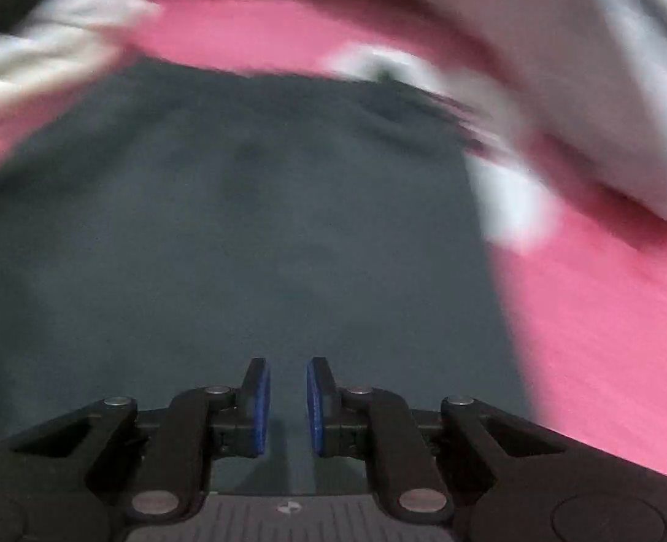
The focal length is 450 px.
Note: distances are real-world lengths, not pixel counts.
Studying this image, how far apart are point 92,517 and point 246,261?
223 millimetres

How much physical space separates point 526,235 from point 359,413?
0.251 meters

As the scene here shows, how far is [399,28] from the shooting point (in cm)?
44.0

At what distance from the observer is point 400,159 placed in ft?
1.025

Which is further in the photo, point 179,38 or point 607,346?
point 179,38

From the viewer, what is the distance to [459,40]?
424 mm

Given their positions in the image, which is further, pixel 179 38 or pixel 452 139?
pixel 179 38

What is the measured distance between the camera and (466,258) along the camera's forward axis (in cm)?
27.8

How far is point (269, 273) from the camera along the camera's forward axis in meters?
0.264

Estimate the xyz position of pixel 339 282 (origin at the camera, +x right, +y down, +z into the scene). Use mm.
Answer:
(3, 7, 263)

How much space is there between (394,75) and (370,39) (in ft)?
0.229

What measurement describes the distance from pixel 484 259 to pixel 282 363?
0.142 m

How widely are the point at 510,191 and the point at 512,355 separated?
13.0 centimetres

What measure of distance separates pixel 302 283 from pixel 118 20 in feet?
1.421

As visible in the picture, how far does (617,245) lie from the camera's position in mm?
293

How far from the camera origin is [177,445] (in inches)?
2.74

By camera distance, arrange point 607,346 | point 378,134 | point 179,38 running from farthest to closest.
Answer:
point 179,38, point 378,134, point 607,346

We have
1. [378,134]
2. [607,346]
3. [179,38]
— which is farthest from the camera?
[179,38]

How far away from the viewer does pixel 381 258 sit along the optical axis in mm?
271

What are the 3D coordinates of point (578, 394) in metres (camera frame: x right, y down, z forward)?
(0.148, 0.074, 0.239)

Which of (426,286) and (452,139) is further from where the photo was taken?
(452,139)

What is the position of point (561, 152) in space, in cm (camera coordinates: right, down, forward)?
(19.2, -9.6, 33.9)

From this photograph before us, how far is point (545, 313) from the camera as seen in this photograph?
0.880 ft
